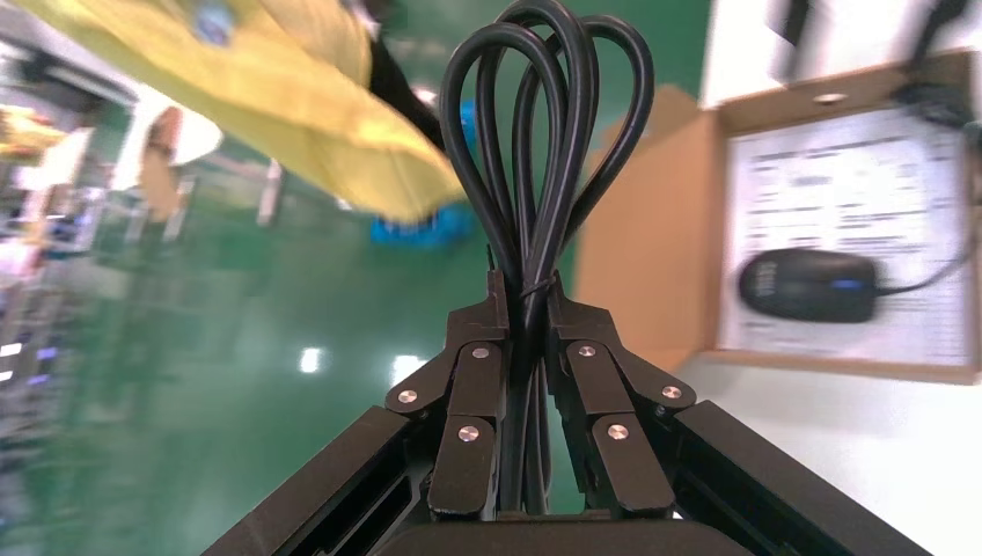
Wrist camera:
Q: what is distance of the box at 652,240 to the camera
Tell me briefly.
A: Looks like 0.523m.
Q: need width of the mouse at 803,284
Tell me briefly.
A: roughly 0.058m
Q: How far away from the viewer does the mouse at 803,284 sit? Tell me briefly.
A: About 0.408m from the camera.
